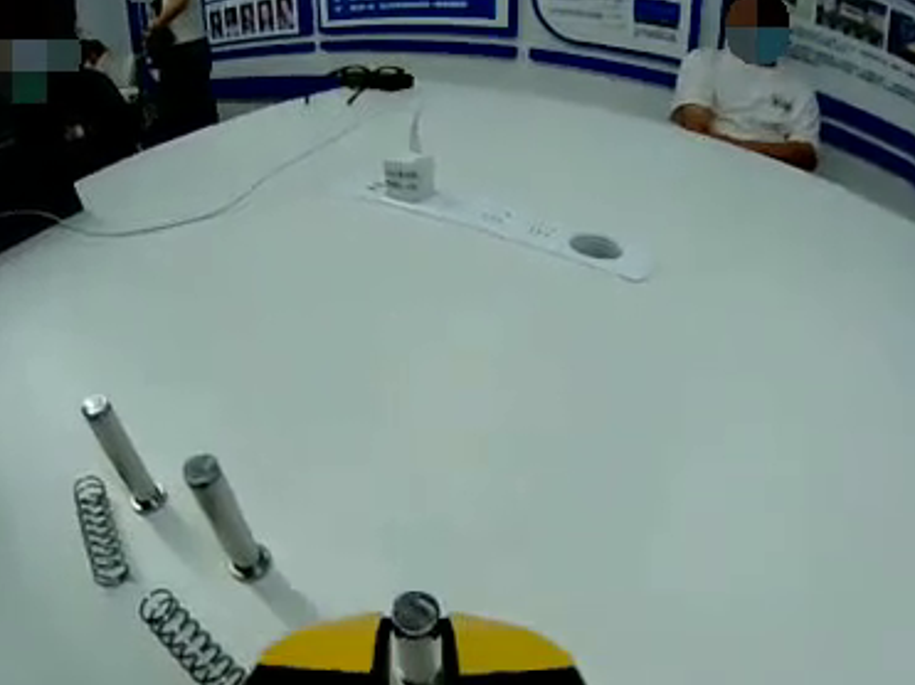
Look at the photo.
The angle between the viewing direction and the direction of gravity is 53 deg.
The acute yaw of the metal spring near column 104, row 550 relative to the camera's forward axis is 40 deg.
